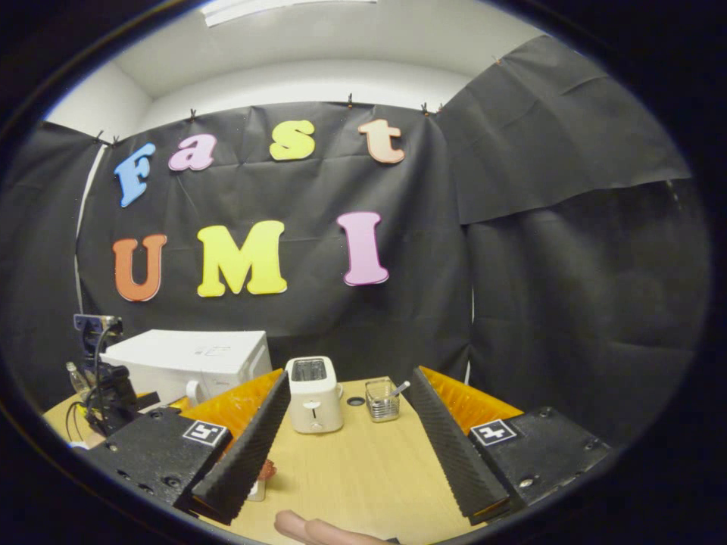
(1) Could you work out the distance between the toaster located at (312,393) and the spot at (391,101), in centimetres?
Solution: ~146.3 cm
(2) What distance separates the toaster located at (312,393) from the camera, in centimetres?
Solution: ~44.0 cm
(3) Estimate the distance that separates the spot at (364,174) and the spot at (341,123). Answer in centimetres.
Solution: ~34.3 cm
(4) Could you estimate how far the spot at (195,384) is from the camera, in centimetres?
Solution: ~32.4 cm
